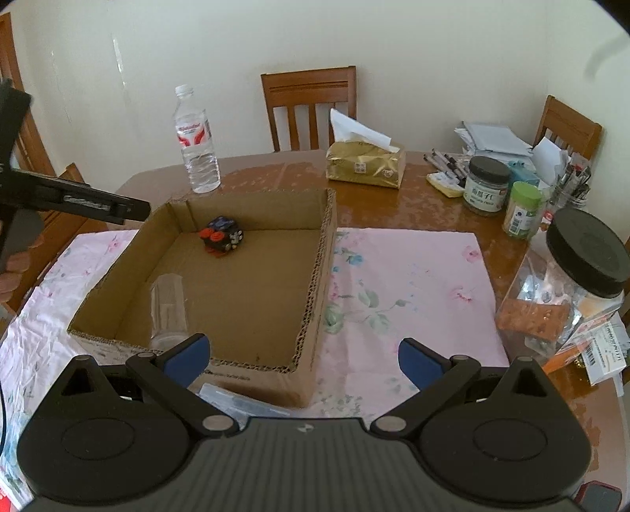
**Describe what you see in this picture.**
A black gripper faces a wooden dining table holding an open cardboard box, a floral cloth, a water bottle, tissues and several jars, with wooden chairs around it.

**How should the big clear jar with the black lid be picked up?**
Hold it firmly around its body and keep it level, rather than lifting it by the lid.

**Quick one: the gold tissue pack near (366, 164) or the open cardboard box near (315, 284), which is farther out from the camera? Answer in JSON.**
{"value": "gold tissue pack"}

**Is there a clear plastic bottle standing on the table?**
Yes, a clear bottle with a white cap stands near the back of the table.

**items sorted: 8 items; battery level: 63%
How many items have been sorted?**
8 items

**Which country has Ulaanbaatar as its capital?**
Mongolia

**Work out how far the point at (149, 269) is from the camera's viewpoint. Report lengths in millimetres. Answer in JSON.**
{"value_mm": 365}

